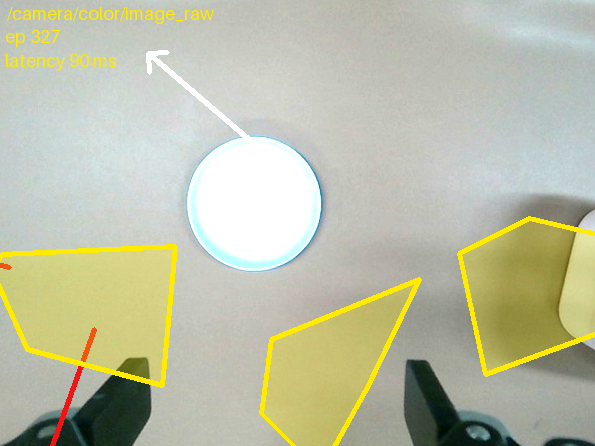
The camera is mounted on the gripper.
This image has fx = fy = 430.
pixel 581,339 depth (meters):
0.572
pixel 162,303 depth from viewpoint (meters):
0.631
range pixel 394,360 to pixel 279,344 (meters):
0.170
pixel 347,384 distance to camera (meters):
0.634
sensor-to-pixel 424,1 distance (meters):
0.604
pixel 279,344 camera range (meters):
0.632
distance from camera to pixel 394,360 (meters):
0.631
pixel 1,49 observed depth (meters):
0.615
